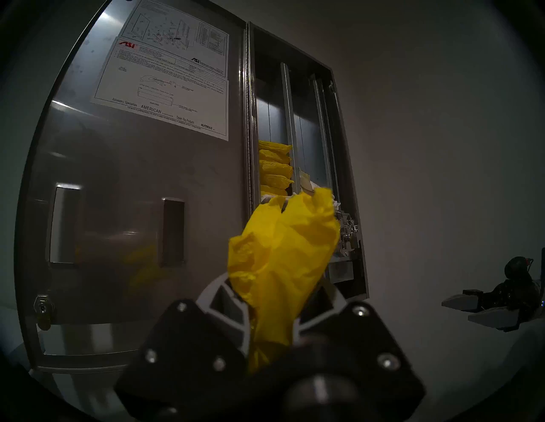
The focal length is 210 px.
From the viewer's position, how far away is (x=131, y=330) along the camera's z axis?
0.688 ft

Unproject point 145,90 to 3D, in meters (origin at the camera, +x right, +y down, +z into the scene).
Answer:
(-0.183, -0.176, 0.265)

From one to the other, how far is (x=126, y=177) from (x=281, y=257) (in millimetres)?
243

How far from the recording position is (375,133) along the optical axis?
0.740 meters

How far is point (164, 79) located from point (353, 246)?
485 mm

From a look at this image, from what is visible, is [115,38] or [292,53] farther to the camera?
[292,53]

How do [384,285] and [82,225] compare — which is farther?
[384,285]

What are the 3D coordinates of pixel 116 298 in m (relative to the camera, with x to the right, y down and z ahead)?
(-0.172, 0.097, 0.204)

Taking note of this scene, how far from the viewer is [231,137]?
35.5 cm

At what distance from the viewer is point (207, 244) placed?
0.290 m

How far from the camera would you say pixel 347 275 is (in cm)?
45.1

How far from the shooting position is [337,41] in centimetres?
85.4

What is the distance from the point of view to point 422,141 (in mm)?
627

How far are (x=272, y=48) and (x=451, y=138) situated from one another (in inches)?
23.59

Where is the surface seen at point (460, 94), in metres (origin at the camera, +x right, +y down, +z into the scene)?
(0.606, -0.380, 0.524)

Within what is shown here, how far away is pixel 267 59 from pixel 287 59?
0.180 feet

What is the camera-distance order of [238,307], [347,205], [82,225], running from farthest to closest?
[347,205], [82,225], [238,307]

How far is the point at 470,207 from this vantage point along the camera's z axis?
521 millimetres

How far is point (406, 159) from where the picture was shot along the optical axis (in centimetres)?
66.4

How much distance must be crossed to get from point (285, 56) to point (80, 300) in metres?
0.672

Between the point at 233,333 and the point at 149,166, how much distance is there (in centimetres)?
25.7

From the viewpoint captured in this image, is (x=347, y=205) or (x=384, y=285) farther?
(x=384, y=285)

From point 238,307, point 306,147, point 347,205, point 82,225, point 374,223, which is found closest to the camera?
point 238,307
